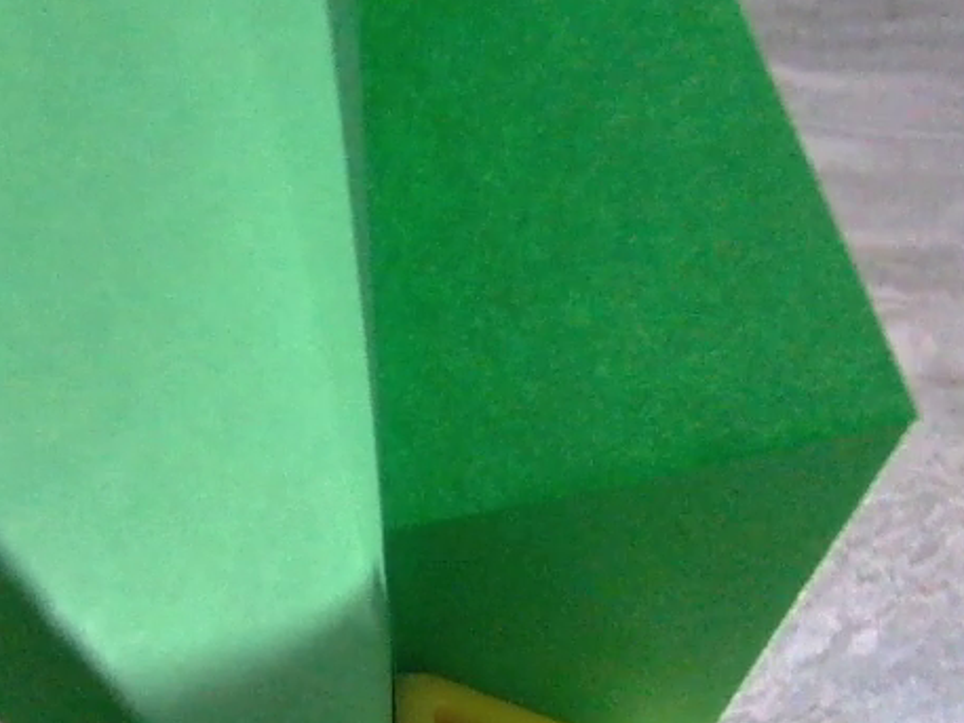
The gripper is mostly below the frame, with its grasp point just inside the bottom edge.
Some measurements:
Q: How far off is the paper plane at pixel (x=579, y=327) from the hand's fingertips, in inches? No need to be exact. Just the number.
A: 2
